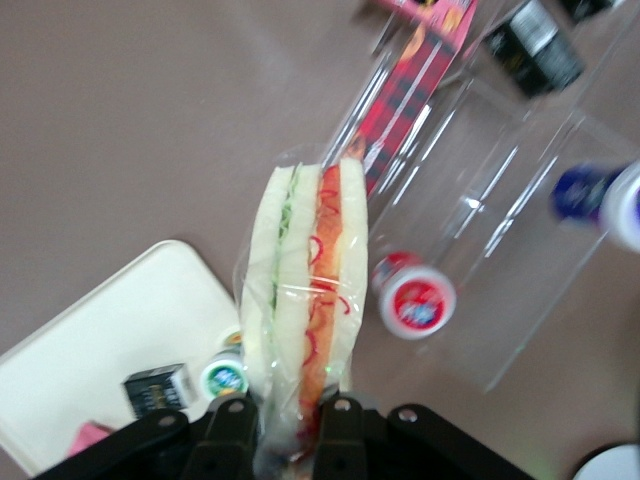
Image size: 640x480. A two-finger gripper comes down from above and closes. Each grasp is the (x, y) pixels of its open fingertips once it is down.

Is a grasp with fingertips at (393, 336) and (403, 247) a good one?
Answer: Yes

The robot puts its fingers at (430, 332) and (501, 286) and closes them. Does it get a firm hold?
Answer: No

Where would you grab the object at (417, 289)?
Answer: [[370, 318], [451, 267]]

